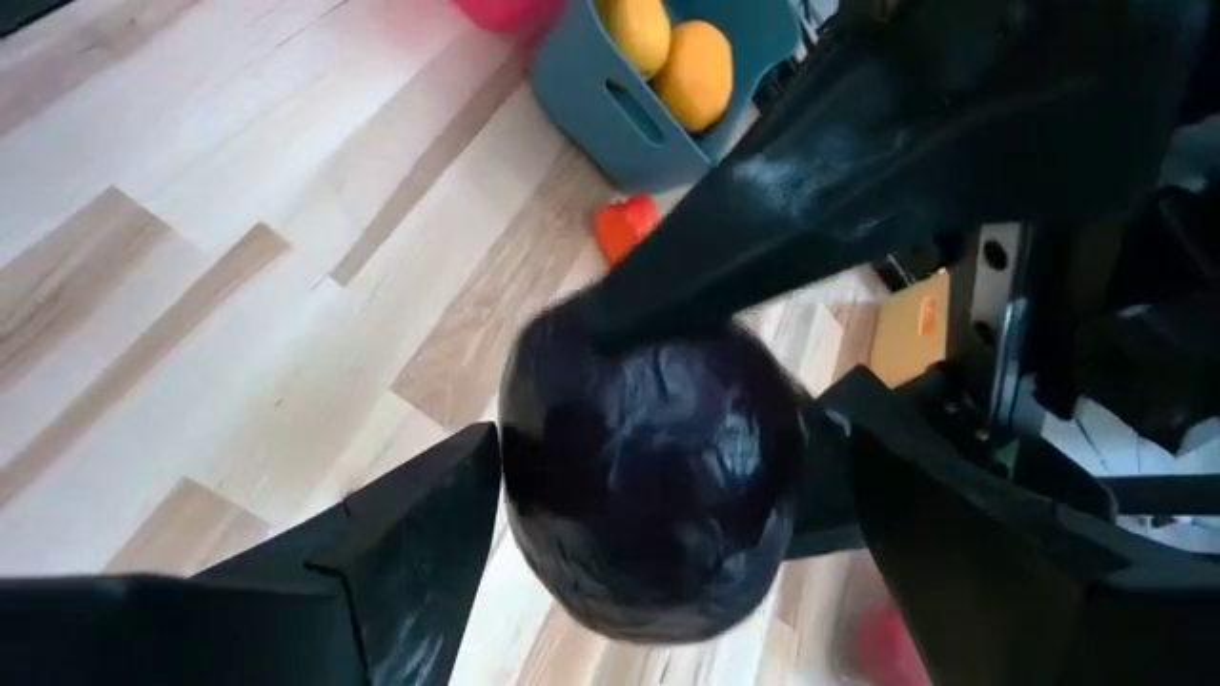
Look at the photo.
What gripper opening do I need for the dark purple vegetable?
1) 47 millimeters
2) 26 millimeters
1
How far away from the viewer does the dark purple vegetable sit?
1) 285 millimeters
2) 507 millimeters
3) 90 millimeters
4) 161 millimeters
3
